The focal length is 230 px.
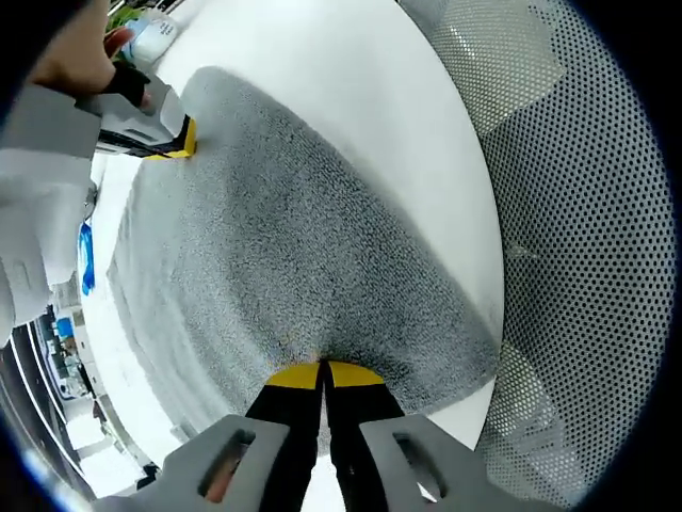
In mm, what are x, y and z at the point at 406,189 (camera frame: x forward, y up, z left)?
(105, 35, -37)

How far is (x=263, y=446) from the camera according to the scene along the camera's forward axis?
0.04 metres

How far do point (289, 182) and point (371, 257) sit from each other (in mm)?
63

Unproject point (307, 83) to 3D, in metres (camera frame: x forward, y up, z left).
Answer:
(0.120, 0.121, 0.017)

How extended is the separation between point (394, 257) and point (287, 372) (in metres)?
0.08

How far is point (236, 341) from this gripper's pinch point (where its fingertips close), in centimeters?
6.7

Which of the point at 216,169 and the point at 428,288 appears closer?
the point at 428,288

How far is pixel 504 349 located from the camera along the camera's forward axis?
91 mm

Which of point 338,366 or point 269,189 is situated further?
point 269,189

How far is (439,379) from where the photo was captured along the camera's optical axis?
101mm

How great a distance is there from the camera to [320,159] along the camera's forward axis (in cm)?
11.7

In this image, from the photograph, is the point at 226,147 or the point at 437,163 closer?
the point at 437,163

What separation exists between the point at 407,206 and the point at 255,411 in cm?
11.1

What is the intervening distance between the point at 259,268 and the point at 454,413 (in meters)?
0.15

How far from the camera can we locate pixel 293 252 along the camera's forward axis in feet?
0.40

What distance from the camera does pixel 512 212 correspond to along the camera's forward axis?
8.9cm

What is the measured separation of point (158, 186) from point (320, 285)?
7.92 inches

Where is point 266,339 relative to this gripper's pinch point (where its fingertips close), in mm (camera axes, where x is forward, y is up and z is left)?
(7, 1, 39)

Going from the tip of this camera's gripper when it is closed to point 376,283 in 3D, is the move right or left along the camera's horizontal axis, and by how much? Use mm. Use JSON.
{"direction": "right", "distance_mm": 24}

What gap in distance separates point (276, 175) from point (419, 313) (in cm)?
11.1

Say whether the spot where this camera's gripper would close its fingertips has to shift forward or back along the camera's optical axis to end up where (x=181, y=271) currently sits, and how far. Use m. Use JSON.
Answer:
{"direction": "forward", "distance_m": 0.032}

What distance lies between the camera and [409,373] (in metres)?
0.11

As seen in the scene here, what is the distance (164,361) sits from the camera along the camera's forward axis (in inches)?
7.04

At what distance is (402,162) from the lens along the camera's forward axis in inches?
4.14

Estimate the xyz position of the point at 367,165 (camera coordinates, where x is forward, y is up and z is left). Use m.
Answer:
(0.111, 0.049, -0.018)
